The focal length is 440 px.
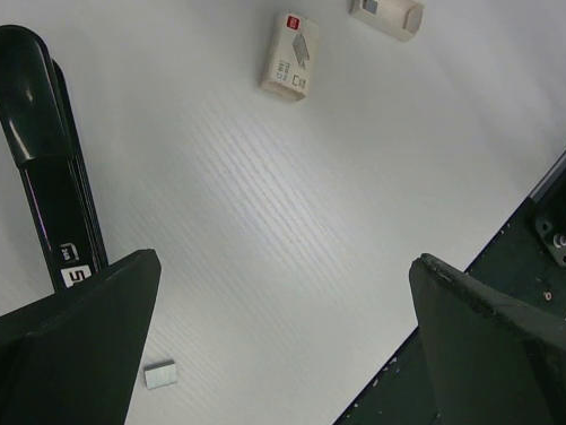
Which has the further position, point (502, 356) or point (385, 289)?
point (385, 289)

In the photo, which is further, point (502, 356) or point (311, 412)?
point (311, 412)

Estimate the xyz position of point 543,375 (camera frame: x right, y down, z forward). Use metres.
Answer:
(0.043, 0.027, 0.073)

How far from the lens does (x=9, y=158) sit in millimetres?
249

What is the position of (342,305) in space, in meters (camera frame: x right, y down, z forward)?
(0.045, 0.070, 0.333)

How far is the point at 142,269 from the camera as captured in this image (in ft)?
0.439

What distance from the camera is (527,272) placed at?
1.329 feet

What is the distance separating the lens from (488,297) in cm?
10.3

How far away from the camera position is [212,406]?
0.957 ft

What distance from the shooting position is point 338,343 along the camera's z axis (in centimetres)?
33.0

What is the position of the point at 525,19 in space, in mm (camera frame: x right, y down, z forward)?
(233, -185, 419)

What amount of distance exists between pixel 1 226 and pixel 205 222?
118mm

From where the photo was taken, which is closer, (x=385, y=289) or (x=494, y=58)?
(x=385, y=289)

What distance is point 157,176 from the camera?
0.925ft

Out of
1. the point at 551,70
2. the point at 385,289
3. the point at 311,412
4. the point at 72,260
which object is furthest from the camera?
the point at 551,70

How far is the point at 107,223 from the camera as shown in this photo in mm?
270

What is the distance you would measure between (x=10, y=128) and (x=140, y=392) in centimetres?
17.3

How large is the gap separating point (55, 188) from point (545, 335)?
210mm

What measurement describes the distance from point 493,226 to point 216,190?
0.834 ft

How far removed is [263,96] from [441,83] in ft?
0.539

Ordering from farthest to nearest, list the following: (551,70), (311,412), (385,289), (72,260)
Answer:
(551,70) > (385,289) > (311,412) > (72,260)

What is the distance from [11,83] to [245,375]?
22.2 centimetres

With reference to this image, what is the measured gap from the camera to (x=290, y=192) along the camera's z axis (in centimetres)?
31.8
